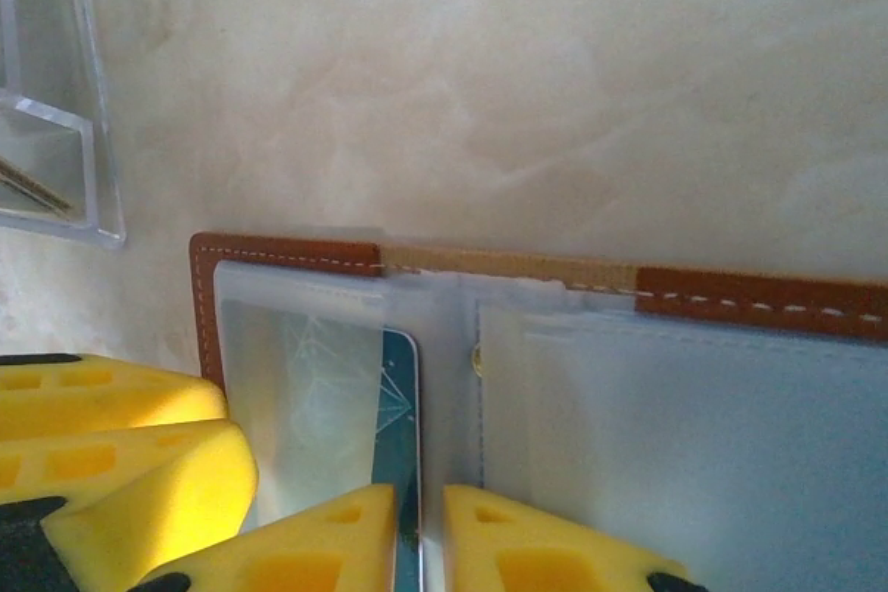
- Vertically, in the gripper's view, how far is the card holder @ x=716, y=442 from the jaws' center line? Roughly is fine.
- Up: 3 cm
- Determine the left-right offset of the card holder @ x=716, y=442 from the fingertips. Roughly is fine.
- Right: 3 cm
